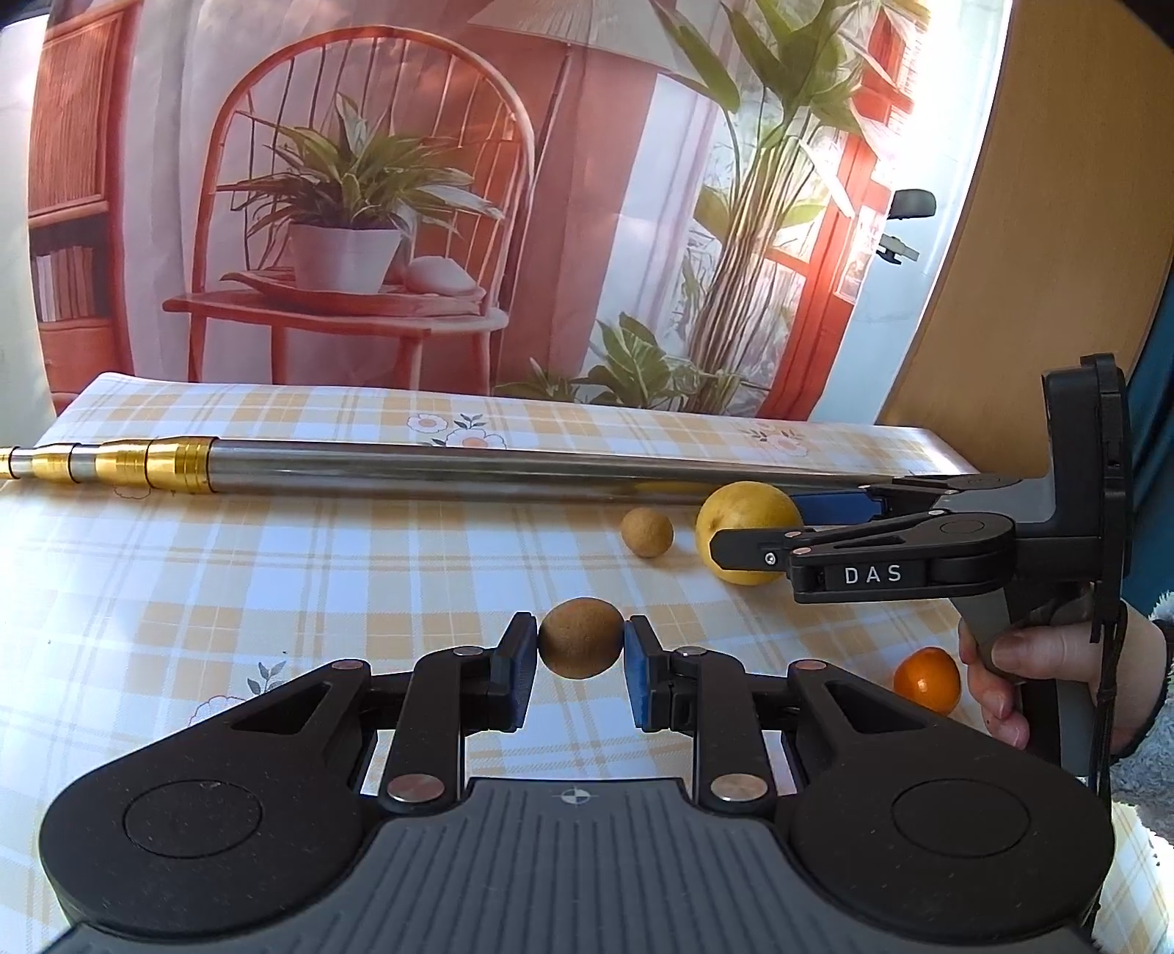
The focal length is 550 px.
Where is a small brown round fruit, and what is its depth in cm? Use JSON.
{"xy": [580, 634], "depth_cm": 14.4}
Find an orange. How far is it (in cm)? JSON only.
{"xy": [927, 677], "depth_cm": 21.7}
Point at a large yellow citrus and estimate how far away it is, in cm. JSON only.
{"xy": [748, 505], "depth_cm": 26.6}
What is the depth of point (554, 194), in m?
0.584
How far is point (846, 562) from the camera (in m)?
0.181
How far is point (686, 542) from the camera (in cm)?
30.9
